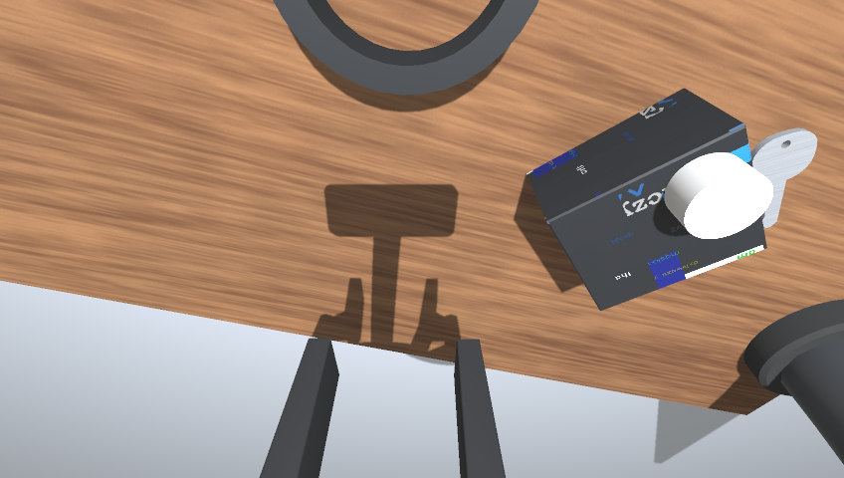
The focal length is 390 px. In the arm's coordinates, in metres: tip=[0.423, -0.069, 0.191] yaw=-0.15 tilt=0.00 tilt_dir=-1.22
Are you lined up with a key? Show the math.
Key: at (782, 163)
Going straight down, the gripper lands at: (407, 190)
Gap right in the image: about 0.188 m
Gap up in the image: about 0.017 m
Image right, in the arm's axes = (cos(yaw), sin(yaw)) = (cos(-0.15), sin(-0.15)) = (0.989, -0.149)
Image up, in the arm's axes = (-sin(yaw), cos(yaw)) = (0.149, 0.989)
Move = gap right * image right + gap up * image up = 0.188 * (0.989, -0.149) + 0.017 * (0.149, 0.989) = (0.188, -0.011) m
Goal = tip + move = (0.423, -0.069) + (0.188, -0.011) = (0.611, -0.080) m
Length of the move = sqrt(0.188^2 + (-0.011)^2) = 0.188 m
Lined up (within 0.02 m)? 0.188 >= 0.02, so no
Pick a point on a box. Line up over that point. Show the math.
Box: at (628, 203)
Going straight down, the gripper lands at: (407, 190)
Gap right in the image: about 0.094 m
Gap up in the image: about 0.020 m (measured parallel to the ground, though from here the point appears below the landing spot)
Image right, in the arm's axes = (cos(yaw), sin(yaw)) = (cos(-0.15), sin(-0.15)) = (0.989, -0.149)
Image up, in the arm's axes = (-sin(yaw), cos(yaw)) = (0.149, 0.989)
Move = gap right * image right + gap up * image up = 0.094 * (0.989, -0.149) + 0.020 * (0.149, 0.989) = (0.096, 0.006) m
Goal = tip + move = (0.423, -0.069) + (0.096, 0.006) = (0.519, -0.063) m
Length of the move = sqrt(0.096^2 + 0.006^2) = 0.096 m
Lined up before the move (within 0.02 m)? 0.096 >= 0.02, so no
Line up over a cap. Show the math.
Cap: at (718, 195)
Going straight down, the gripper lands at: (407, 190)
Gap right in the image: about 0.114 m
Gap up in the image: about 0.033 m
Image right, in the arm's axes = (cos(yaw), sin(yaw)) = (cos(-0.15), sin(-0.15)) = (0.989, -0.149)
Image up, in the arm's axes = (-sin(yaw), cos(yaw)) = (0.149, 0.989)
Move = gap right * image right + gap up * image up = 0.114 * (0.989, -0.149) + 0.033 * (0.149, 0.989) = (0.118, 0.016) m
Goal = tip + move = (0.423, -0.069) + (0.118, 0.016) = (0.541, -0.053) m
Length of the move = sqrt(0.118^2 + 0.016^2) = 0.119 m
Lined up before the move (within 0.02 m)? 0.119 >= 0.02, so no
